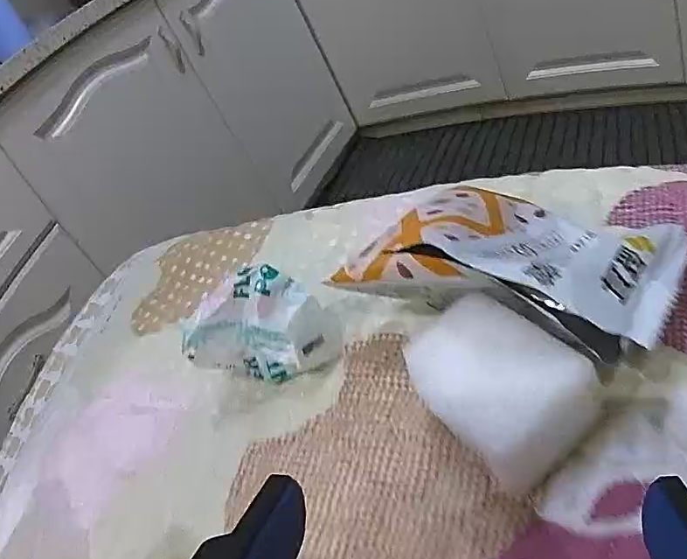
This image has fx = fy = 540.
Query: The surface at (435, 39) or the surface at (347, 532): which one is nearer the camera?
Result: The surface at (347, 532)
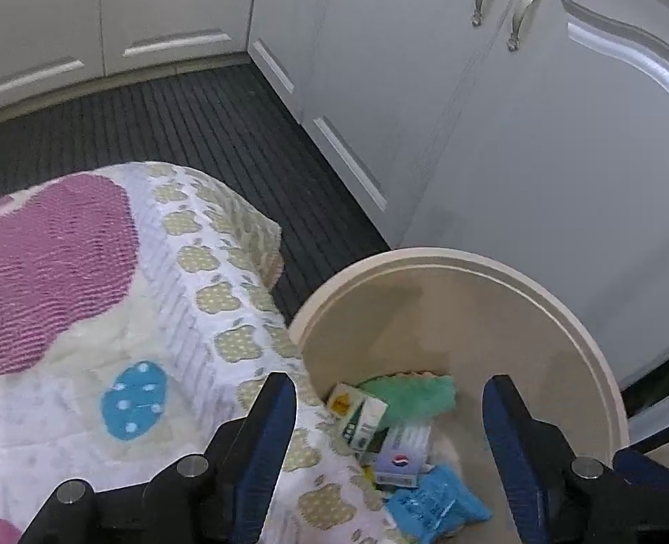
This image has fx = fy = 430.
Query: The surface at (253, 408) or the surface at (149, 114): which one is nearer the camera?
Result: The surface at (253, 408)
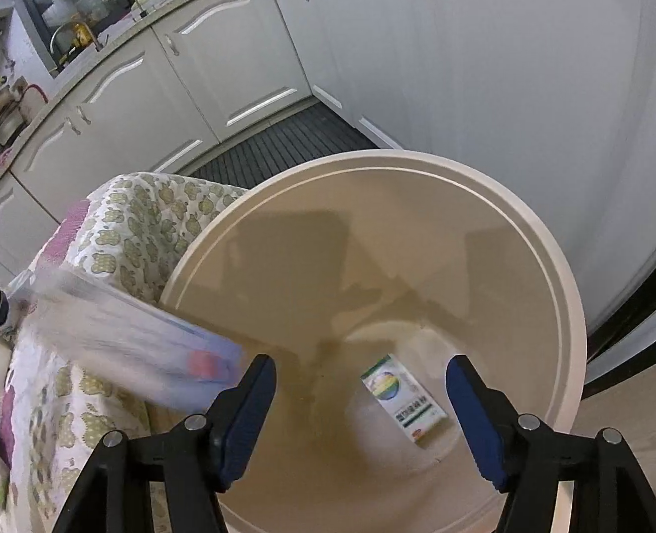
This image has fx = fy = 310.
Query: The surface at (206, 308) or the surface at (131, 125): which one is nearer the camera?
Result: The surface at (206, 308)
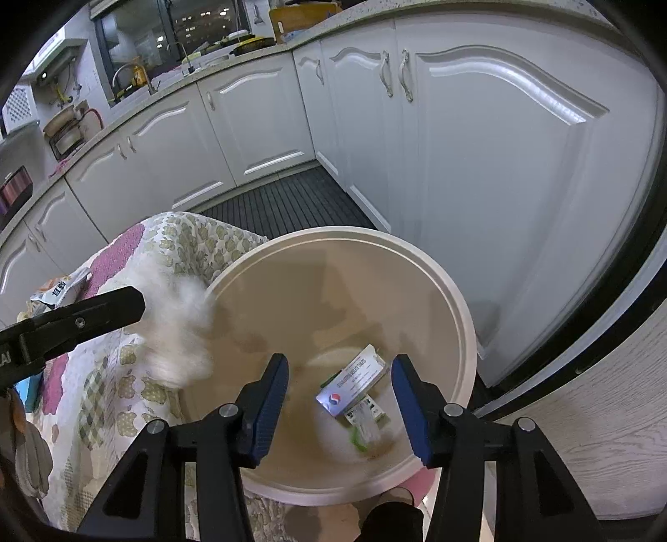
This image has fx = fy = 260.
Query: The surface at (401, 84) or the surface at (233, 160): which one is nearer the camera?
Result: The surface at (401, 84)
